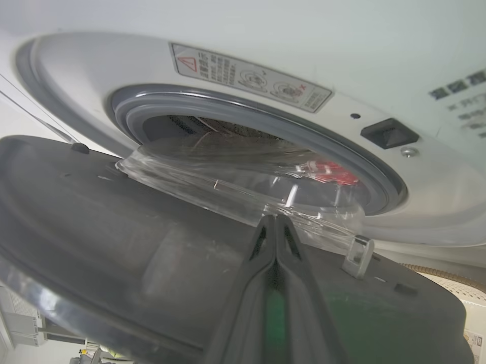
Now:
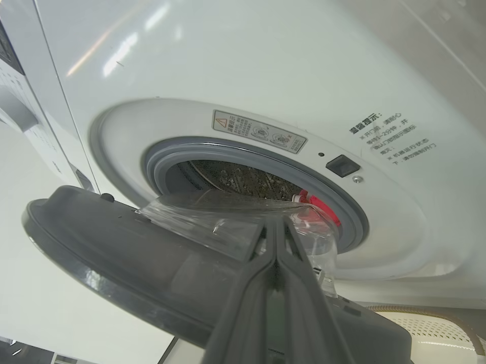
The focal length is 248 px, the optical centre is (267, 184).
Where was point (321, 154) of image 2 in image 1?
[355, 115]
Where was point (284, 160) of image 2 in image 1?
[296, 119]
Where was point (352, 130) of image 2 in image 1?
[436, 93]
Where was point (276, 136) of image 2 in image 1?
[279, 87]
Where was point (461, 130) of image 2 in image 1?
out of view
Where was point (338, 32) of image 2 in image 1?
out of view
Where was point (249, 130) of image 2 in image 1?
[234, 76]
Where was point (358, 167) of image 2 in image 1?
[415, 136]
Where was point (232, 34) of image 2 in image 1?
out of view
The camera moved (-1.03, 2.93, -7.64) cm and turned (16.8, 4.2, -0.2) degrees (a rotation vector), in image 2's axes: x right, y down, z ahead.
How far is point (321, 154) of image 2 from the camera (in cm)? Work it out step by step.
Match in image 1: (355, 115)
Lens distortion: small
Without the rotation = (355, 115) rotated by (-16.8, -4.2, 0.2) degrees = (332, 190)
Shift in y = 190 - 154 = 36 px
Pixels from centre = 190 - 184 = 6 px
Depth = (focal length · move down - pixels from centre · move ahead) / shift = (248 · 2.93 - 6 · (-7.64)) / 36 = (726.64 - (-45.84)) / 36 = 772.48 / 36 = 21.5 cm
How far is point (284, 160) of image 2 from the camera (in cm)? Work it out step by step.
Match in image 1: (296, 119)
Lens distortion: small
Without the rotation = (296, 119) rotated by (-16.8, -4.2, 0.2) degrees = (277, 193)
Shift in y = 193 - 160 = 33 px
Pixels from centre = 193 - 184 = 9 px
Depth = (focal length · move down - pixels from centre · move ahead) / shift = (248 · 2.93 - 9 · (-7.64)) / 33 = (726.64 - (-68.76)) / 33 = 795.4 / 33 = 24.1 cm
